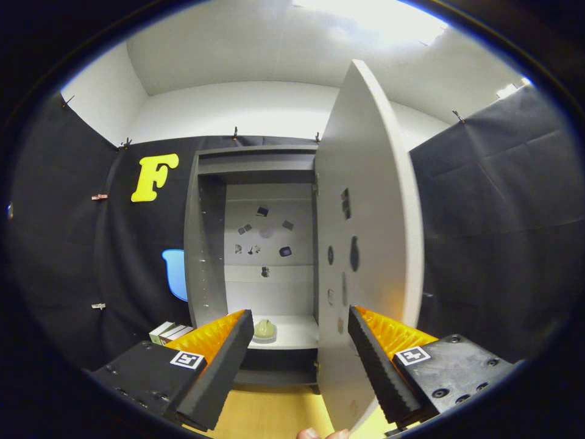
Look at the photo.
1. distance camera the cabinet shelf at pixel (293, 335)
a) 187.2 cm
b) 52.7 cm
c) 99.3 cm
b)
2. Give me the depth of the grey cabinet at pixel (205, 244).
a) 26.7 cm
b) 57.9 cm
b)
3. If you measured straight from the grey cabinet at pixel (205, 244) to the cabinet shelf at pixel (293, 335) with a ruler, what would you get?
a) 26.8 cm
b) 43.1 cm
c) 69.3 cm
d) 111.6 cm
b)
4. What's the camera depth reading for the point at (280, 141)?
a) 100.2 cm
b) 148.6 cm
a)
